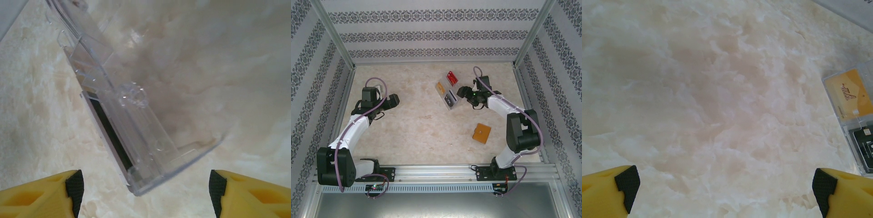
Before grasping the glossy orange card near 851,93, should you move the gripper right? (Y/N)
Y
Which way to the dark credit card near 864,147 from the tool tip, left or right?
right
depth of the dark credit card near 864,147
Answer in metres. Digits only.
0.326
depth from camera for the glossy orange card near 851,93
Answer in metres. Digits only.
0.329
